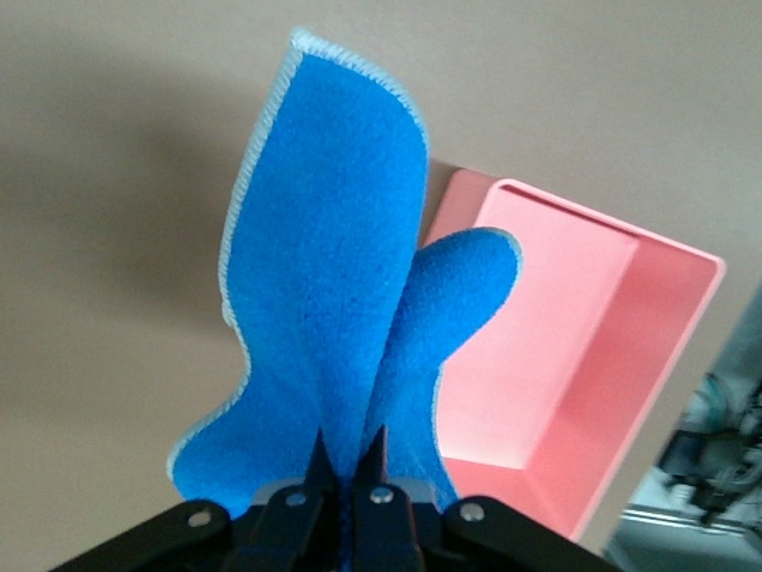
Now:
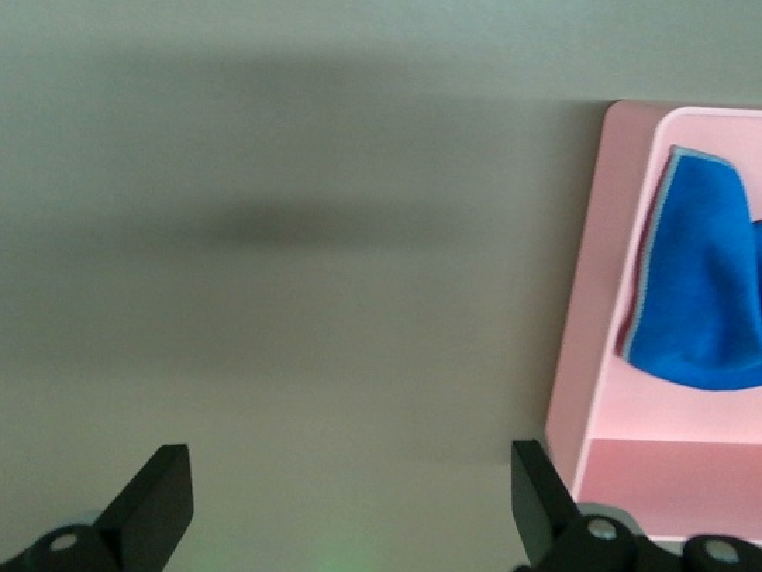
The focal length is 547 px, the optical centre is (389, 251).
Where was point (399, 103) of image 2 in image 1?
hidden
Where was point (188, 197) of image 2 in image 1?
[68, 141]
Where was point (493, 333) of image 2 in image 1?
hidden
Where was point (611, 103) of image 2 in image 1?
[458, 169]
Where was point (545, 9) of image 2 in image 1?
[428, 83]
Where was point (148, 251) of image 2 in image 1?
[4, 182]
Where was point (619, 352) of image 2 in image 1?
hidden
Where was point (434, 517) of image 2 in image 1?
hidden
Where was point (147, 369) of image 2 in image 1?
out of view
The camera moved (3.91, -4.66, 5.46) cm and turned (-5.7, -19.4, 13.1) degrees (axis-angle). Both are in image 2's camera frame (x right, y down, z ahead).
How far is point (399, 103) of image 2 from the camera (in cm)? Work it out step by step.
Same point in image 1: hidden, so can't triangulate
Estimated depth: about 38.5 cm
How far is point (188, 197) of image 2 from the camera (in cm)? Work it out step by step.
Same point in image 1: (68, 141)
Lens distortion: small
With the camera's turn undone = (68, 141) rotated by (5.7, 19.4, -13.1) degrees = (258, 149)
Shift in x = 258 - 188 = 70 px
Pixels from centre = 258 - 389 = -131 px
Depth = (focal length * move right - pixels from centre * move ahead) / shift = (547 * 3.91 - (-131) * 5.46) / 70 = (2138.77 - (-715.26)) / 70 = 2854.03 / 70 = 40.8 cm
